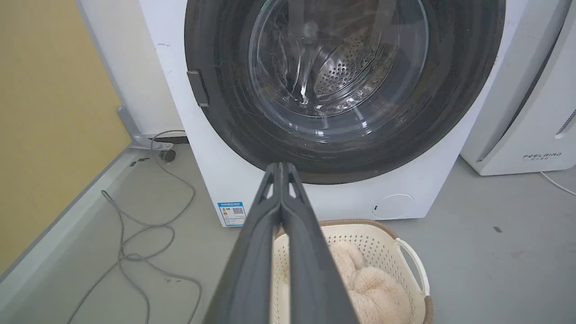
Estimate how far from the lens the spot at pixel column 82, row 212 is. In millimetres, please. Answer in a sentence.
From the lens, the spot at pixel column 82, row 212 is about 778 millimetres away.
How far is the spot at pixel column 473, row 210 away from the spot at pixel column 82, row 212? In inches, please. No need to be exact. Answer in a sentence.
Between the spot at pixel column 473, row 210 and the spot at pixel column 82, row 212, the distance is 53 inches.
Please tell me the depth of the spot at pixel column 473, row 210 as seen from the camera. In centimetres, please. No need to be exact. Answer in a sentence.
From the viewpoint of this photo, the spot at pixel column 473, row 210 is 67 centimetres away.
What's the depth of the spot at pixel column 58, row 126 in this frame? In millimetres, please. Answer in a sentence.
Along the camera's viewing axis, the spot at pixel column 58, row 126 is 690 millimetres out.
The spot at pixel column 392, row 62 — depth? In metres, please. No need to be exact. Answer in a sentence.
Relative to the camera, the spot at pixel column 392, row 62 sits at a depth of 0.42 metres.
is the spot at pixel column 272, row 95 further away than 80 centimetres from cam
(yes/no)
no
